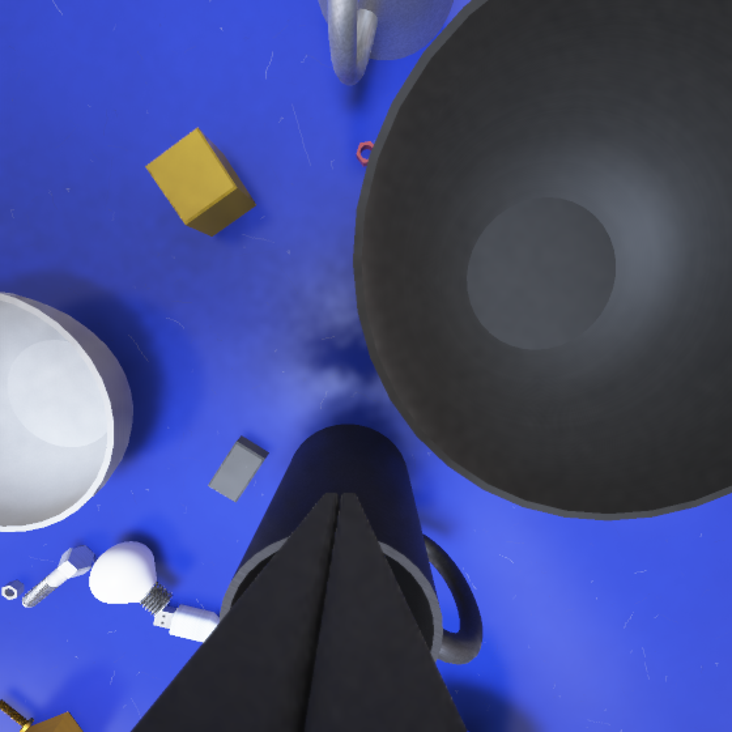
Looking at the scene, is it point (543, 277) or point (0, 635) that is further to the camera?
point (0, 635)

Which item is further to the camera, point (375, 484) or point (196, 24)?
point (196, 24)

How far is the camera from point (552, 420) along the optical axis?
0.18m

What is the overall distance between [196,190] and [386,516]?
16.3cm

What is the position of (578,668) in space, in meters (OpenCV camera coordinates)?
(0.145, 0.207, 0.238)

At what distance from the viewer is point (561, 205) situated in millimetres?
184

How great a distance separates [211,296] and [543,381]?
7.58 inches

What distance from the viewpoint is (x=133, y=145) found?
0.18 m

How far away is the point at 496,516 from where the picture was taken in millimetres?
220

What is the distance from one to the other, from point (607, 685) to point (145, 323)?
15.11 inches

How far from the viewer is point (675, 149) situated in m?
0.16

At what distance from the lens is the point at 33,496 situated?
0.624 feet

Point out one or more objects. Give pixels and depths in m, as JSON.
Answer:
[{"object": "nut", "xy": [362, 148], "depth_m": 0.181}, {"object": "block", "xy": [238, 468], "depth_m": 0.204}, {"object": "bulb", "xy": [128, 578], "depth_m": 0.198}, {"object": "plug", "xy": [187, 621], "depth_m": 0.223}, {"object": "bowl", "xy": [561, 252], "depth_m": 0.188}, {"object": "bolt", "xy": [67, 569], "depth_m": 0.210}]

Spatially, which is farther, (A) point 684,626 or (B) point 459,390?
(A) point 684,626

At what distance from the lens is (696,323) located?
0.573ft

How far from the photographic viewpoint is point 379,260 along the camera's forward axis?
0.15 metres

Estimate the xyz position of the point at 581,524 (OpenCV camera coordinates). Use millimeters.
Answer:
(136, 100, 220)

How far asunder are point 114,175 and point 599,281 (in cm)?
26.8
